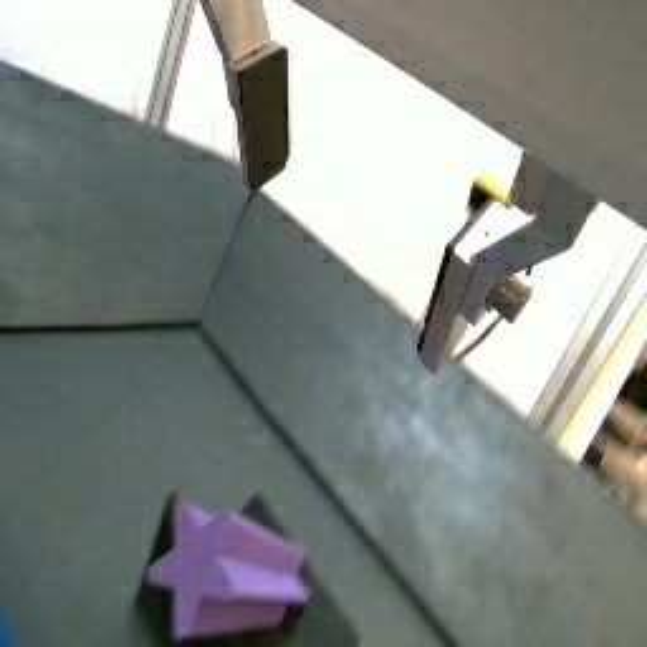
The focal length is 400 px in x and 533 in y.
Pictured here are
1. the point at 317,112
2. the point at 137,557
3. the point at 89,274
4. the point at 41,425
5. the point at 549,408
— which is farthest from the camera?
the point at 317,112

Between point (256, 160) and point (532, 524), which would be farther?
point (532, 524)

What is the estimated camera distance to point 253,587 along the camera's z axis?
7.83 inches

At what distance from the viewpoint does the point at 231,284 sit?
1.934 feet

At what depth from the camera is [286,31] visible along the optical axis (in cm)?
76.3

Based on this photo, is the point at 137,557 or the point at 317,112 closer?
the point at 137,557

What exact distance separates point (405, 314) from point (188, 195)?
33.4cm

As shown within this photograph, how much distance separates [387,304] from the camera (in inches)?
21.58

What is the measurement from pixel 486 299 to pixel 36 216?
0.46m

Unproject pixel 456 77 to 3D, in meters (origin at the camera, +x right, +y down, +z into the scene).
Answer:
(0.026, -0.035, 0.074)

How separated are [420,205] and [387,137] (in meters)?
0.11

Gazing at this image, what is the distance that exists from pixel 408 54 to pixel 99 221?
1.544ft

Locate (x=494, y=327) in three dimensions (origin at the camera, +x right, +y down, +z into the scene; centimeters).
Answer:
(25.6, 0.1, 56.8)

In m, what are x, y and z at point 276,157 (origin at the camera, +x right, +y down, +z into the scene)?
(-0.014, -0.046, 0.145)

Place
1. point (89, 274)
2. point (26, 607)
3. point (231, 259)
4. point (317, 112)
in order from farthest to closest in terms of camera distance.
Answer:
point (317, 112) > point (231, 259) > point (89, 274) > point (26, 607)

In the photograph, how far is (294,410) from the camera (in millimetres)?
490

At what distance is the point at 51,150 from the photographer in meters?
0.42

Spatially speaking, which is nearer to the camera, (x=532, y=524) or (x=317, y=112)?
(x=532, y=524)

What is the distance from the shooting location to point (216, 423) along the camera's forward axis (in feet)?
1.46

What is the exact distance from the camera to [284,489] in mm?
423

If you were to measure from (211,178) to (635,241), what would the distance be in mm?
563

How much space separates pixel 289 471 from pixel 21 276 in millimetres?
314

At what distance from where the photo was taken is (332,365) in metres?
0.51
